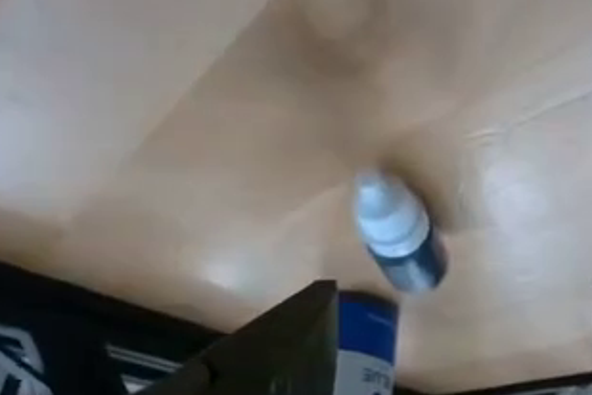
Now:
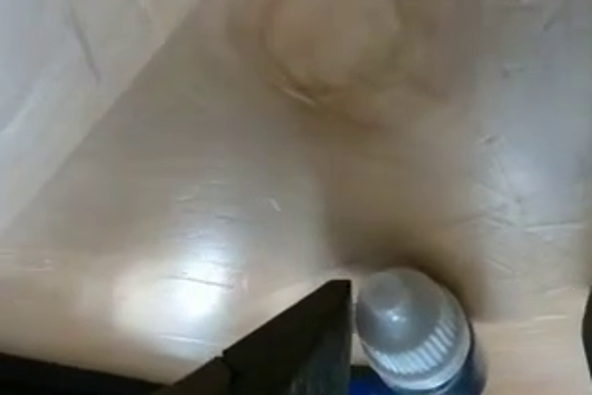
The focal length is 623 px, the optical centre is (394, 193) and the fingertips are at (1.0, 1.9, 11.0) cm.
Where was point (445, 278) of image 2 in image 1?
[419, 185]
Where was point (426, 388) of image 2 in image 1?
[398, 255]
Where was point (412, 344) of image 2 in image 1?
[386, 213]
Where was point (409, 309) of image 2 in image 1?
[384, 189]
